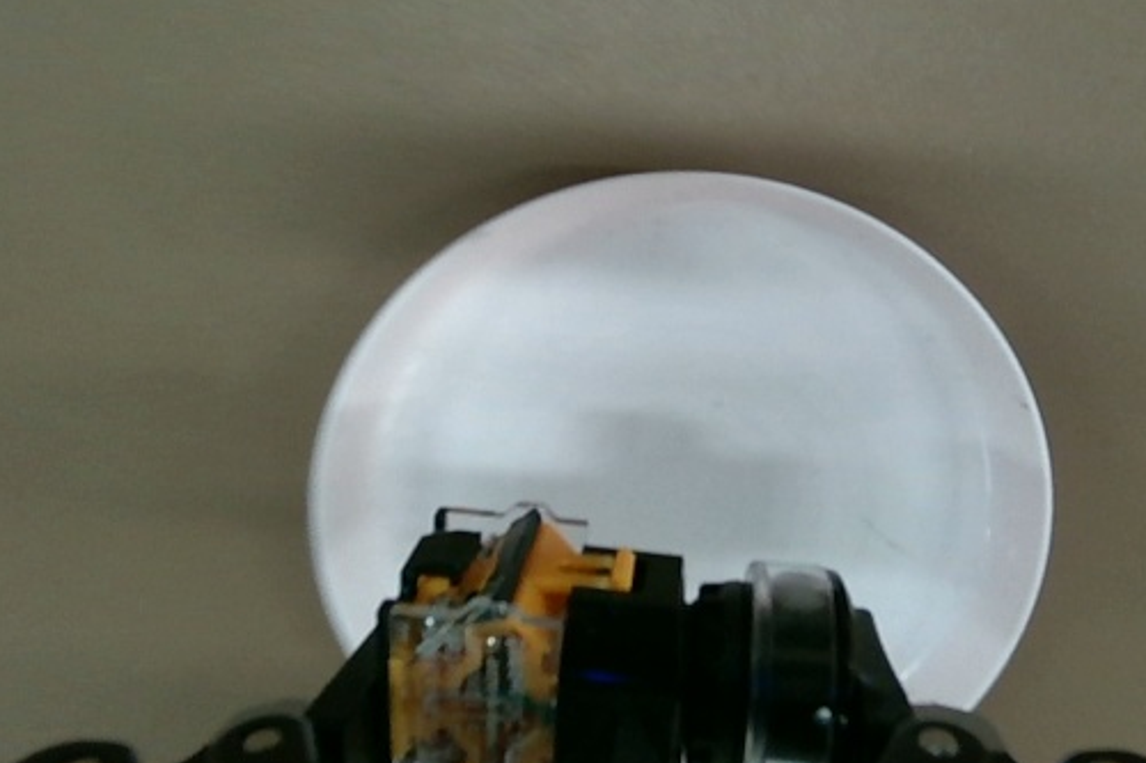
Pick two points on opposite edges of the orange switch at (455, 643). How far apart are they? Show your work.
Real size ~ 2.5 cm
Edges: (390, 615), (556, 688)
Size in pixels = sqrt((556 - 390)**2 + (688 - 615)**2) = 181 px
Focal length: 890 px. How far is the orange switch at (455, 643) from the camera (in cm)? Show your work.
Distance from the camera = focal length * real size / size in pixels = 890 * 2.5 / 181 = 12.3 cm
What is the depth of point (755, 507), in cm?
23.7
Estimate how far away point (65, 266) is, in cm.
21.9
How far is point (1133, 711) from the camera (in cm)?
25.9
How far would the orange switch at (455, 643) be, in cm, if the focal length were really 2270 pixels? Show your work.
Distance from the camera = focal length * real size / size in pixels = 2270 * 2.5 / 181 = 31.4 cm
